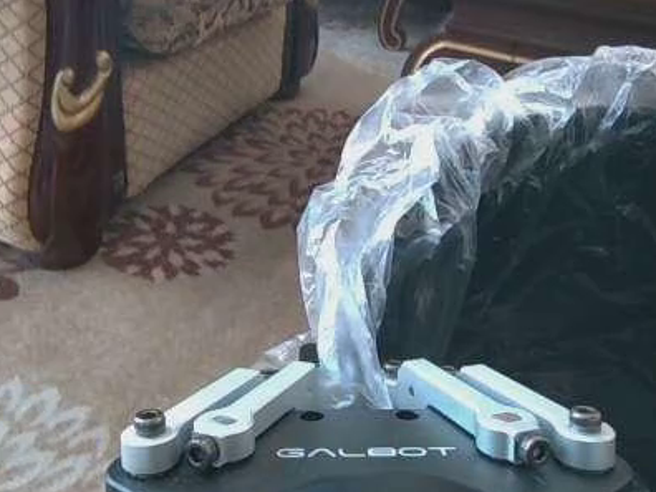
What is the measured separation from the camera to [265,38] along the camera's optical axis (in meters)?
1.35

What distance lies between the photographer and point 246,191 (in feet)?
3.96

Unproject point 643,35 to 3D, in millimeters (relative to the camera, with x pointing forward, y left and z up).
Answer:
(639, -312, 209)

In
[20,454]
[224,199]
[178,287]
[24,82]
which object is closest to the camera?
[20,454]

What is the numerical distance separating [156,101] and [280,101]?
58.6 cm

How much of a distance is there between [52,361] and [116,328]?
0.09m

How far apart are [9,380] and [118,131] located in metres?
0.38

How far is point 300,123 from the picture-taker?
4.889 feet

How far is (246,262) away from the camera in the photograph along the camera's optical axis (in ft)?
3.36

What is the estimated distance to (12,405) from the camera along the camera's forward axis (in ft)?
2.42

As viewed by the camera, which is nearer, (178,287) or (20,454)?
(20,454)

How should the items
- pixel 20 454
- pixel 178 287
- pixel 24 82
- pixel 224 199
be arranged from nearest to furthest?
pixel 20 454
pixel 24 82
pixel 178 287
pixel 224 199

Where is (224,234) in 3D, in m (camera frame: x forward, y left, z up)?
(1.079, 0.172, 0.020)

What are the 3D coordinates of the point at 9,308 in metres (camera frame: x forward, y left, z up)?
(0.866, 0.427, -0.084)

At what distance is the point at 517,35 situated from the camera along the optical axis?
688mm

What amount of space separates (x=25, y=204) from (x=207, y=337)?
293mm

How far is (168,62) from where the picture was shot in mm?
1019

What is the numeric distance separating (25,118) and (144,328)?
0.31 metres

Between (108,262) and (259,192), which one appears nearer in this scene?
(108,262)

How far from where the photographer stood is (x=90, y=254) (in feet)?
3.19

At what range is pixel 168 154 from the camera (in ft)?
3.68

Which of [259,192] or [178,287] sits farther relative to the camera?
[259,192]

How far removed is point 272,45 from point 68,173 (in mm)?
671
